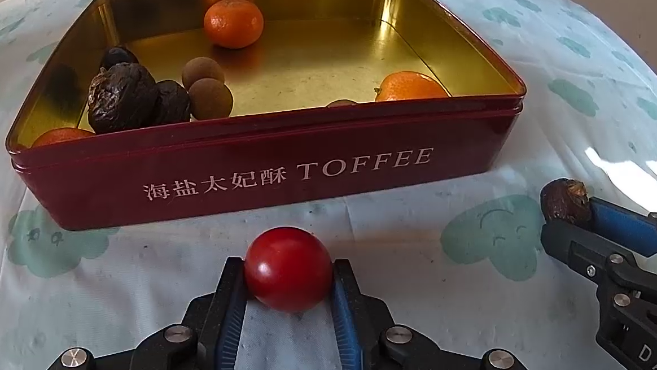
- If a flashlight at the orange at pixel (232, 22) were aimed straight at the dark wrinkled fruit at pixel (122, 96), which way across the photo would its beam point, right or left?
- left
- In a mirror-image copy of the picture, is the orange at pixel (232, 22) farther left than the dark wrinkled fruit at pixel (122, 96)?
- yes
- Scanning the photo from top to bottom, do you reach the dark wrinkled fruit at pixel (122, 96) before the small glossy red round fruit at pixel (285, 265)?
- yes
